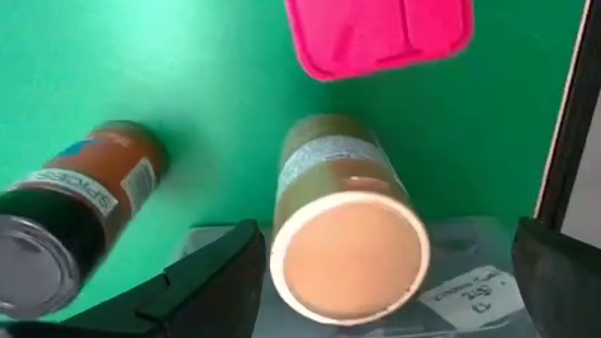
Q: What is the lateral distance, with direction, from the gripper tips to the tan-topped cylinder? I need it in inches.
A: left by 0.4 in
Q: Is the gripper pointing at the pink cube-like box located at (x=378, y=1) tightly enough, meaning within 2 in? Return a boolean.
A: false
Q: distance from fingertips to the dark lid? I need it in inches.
A: approx. 5.0 in
